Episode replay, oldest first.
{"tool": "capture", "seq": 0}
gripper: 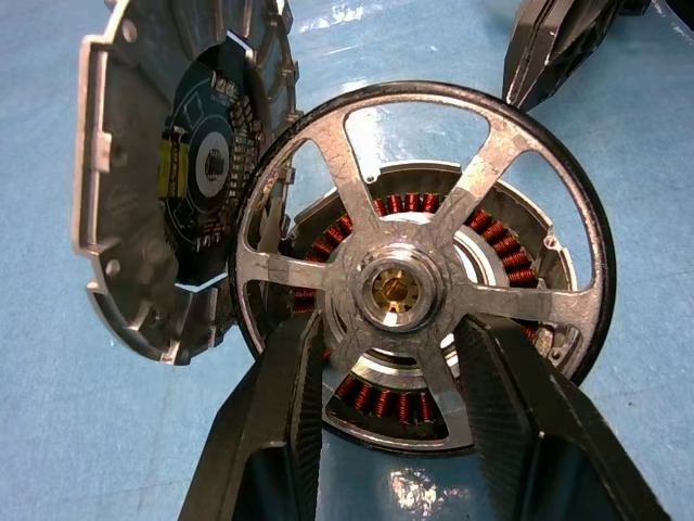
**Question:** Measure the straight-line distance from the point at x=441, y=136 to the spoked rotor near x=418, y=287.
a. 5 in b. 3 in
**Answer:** a

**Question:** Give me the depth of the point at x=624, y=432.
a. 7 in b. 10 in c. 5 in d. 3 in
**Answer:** c

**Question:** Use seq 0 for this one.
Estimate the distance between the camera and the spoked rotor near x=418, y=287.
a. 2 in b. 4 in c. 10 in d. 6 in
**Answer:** b

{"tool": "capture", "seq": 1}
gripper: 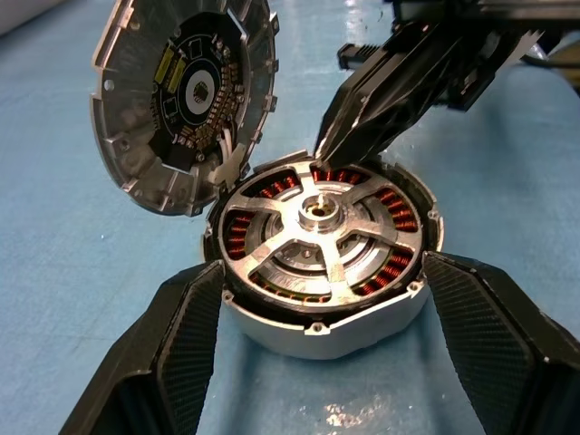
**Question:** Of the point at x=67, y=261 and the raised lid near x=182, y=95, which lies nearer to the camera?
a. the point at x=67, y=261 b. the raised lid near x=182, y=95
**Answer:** b

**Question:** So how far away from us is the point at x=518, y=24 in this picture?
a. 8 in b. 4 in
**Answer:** b

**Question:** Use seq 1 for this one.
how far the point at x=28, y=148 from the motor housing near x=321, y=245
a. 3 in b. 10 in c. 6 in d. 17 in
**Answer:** b

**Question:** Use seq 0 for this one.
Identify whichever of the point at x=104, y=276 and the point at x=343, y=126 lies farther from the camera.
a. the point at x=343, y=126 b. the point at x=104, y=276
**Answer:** a

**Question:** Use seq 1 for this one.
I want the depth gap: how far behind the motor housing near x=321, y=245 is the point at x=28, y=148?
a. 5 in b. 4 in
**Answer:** a

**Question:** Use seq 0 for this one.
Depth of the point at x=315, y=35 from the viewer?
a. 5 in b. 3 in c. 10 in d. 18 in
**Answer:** c

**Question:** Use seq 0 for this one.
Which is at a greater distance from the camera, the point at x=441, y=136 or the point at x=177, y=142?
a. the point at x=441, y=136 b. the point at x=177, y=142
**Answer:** a

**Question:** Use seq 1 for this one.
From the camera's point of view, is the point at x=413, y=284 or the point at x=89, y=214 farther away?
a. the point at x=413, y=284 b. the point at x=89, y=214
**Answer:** b

